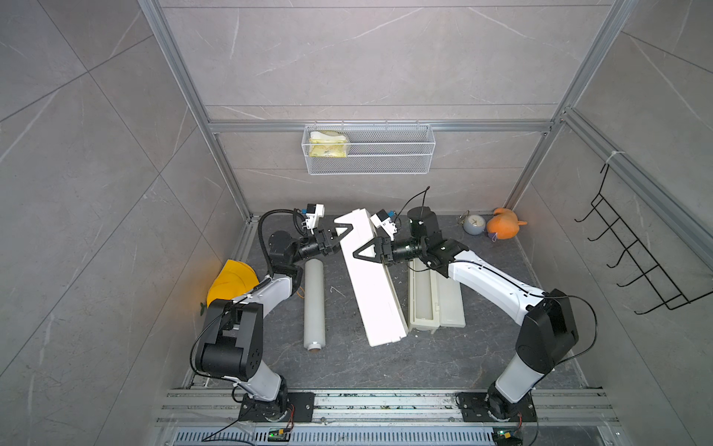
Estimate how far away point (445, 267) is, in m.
0.602
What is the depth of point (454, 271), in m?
0.587
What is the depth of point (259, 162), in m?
1.066
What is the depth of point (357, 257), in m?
0.686
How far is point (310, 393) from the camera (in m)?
0.775
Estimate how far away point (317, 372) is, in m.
0.814
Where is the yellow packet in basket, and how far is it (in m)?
(333, 144), 0.883 m
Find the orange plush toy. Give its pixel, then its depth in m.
(505, 223), 1.090 m
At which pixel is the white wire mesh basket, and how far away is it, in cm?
(342, 149), 87.8 cm
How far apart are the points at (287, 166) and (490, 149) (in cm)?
78.1
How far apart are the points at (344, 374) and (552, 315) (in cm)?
57.6
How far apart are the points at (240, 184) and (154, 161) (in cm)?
42.6
